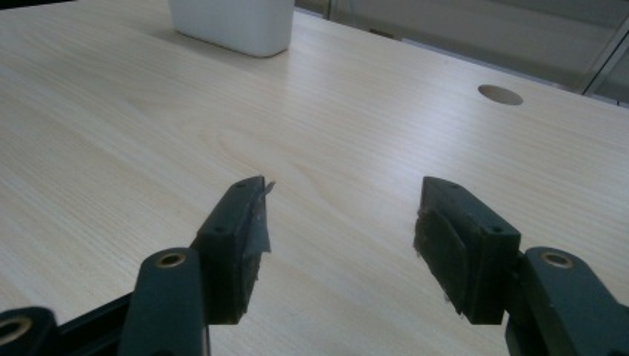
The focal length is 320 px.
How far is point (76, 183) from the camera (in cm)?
19.3
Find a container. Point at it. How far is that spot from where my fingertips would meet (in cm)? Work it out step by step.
Where the fingertips would meet: pixel (339, 196), depth ~ 11.2 cm
Container: pixel (244, 25), depth ~ 34.2 cm
Ahead = object depth - fingertip depth = 34.2 - 11.2 = 23.0 cm
Right of the fingertips ~ -8.3 cm
Down from the fingertips ~ -16.8 cm
Distance = sqrt(ahead**2 + right**2 + down**2) = sqrt(23.0**2 + (-8.3)**2 + (-16.8)**2) = 29.7 cm
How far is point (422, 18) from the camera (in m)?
1.48
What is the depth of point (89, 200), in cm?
18.3
